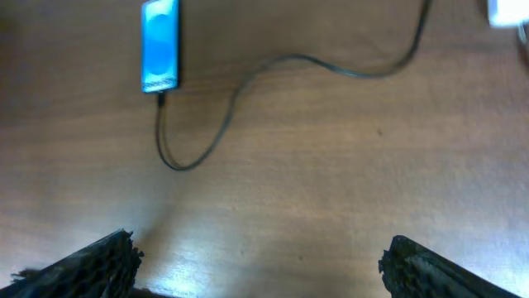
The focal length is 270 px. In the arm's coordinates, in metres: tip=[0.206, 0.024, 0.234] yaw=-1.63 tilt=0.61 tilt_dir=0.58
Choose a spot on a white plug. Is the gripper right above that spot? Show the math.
White plug: pixel (509, 16)
Spot straight below the gripper: (342, 186)
Gap right in the picture ≈ 0.161 m
Gap up in the picture ≈ 0.173 m
Picture right, in the arm's axes = (cos(yaw), sin(yaw)) = (cos(-1.63), sin(-1.63)) = (-0.059, -0.998)
Picture up, in the arm's axes = (-sin(yaw), cos(yaw)) = (0.998, -0.059)
Move = gap right × picture right + gap up × picture up = 0.161 × (-0.059, -0.998) + 0.173 × (0.998, -0.059) = (0.163, -0.171) m
New position = tip + move = (0.206, 0.024) + (0.163, -0.171) = (0.369, -0.147) m
Distance to move = √(0.163² + (-0.171)²) = 0.236 m
Lined up (within 0.02 m)? 0.236 ≥ 0.02, so no
